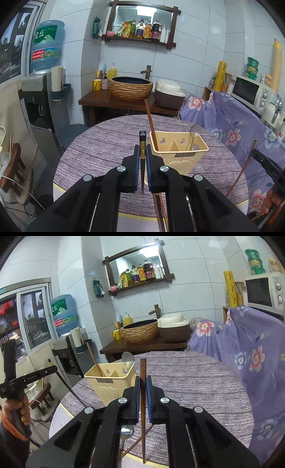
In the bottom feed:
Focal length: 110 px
Of the brown wooden chopstick at 142,371 and the metal spoon at 125,432, which sits deeper in the scene? The metal spoon
From where this photo was taken, how far away is the holder at 106,384 (cm)? 26.0 centimeters
Is the spot at 125,369 farther from the camera than the spot at 72,287, or is it the other way around? The spot at 72,287
What's the distance from my viewpoint to the spot at 90,363 (cm)? 108.5 centimeters
Straight-line distance, the metal spoon at 125,432 to the brown wooden chopstick at 142,371 (cm)? 22.4 centimeters
What is the distance between the camera and the spot at 146,300 (cm)? 112.1 centimeters
